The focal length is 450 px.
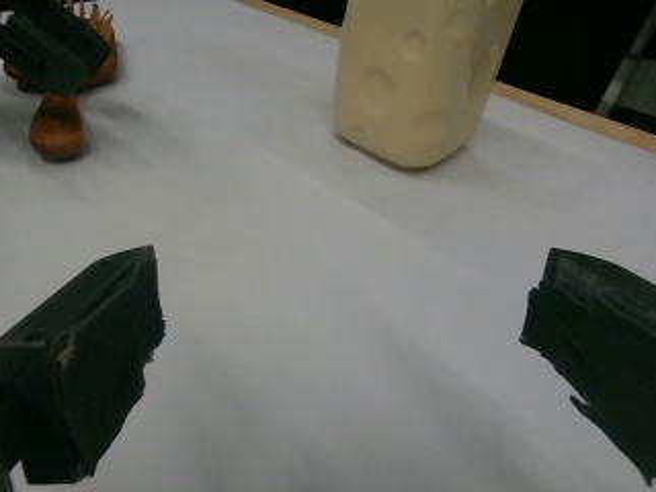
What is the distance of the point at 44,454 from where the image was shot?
62 millimetres

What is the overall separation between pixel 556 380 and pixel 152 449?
0.509 ft

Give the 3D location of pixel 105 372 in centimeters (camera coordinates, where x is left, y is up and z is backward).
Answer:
(3.6, -2.0, -6.9)

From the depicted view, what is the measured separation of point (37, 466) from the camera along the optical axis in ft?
0.21

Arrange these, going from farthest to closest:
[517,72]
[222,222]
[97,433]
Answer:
[517,72]
[222,222]
[97,433]

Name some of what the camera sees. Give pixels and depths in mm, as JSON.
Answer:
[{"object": "handle", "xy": [56, 126], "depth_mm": 254}, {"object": "cream block", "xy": [417, 70], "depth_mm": 248}]

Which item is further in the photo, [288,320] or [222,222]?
[222,222]

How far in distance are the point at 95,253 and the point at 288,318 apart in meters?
0.10

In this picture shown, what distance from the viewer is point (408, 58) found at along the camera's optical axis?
0.25 metres

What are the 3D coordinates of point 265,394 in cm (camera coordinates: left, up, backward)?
(2.3, -5.5, -16.3)

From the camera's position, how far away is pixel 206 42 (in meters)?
0.45

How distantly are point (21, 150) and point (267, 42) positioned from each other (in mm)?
283

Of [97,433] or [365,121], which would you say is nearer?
[97,433]

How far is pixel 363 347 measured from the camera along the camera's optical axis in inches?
7.28

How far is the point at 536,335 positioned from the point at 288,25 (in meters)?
0.52

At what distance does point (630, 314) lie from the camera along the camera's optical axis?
0.07 meters

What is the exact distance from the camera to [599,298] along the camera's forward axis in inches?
2.97

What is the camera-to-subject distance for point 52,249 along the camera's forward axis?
20.6 centimetres
